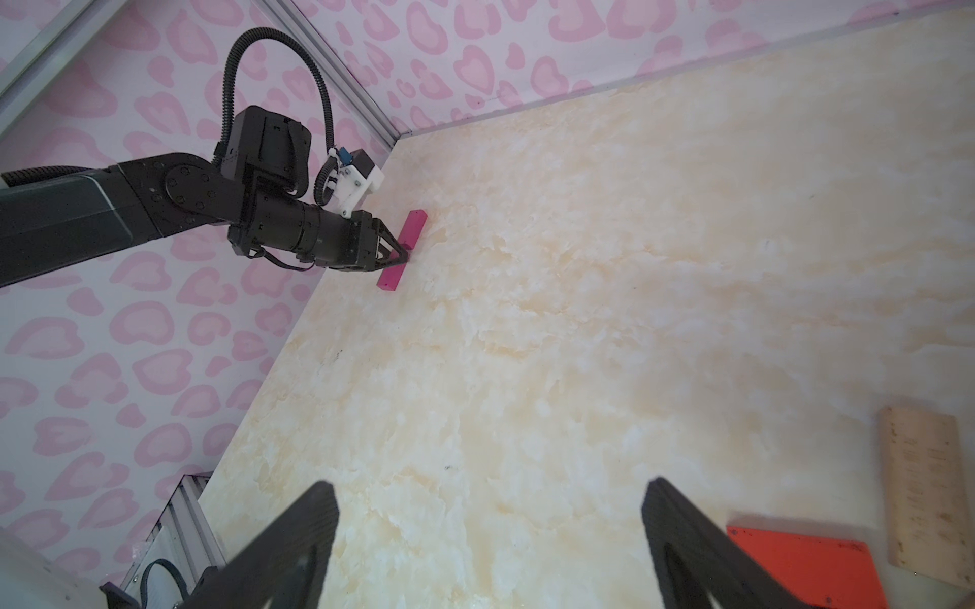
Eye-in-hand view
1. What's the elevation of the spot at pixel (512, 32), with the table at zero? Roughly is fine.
8 centimetres
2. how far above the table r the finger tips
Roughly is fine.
20 centimetres
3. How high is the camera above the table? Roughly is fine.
30 centimetres
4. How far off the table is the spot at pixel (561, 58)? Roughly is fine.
3 centimetres
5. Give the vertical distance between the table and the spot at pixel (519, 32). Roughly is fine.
8 centimetres
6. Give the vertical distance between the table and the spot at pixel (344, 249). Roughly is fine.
11 centimetres
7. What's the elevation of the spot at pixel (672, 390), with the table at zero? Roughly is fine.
0 centimetres
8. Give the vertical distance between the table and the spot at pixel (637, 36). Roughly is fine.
3 centimetres
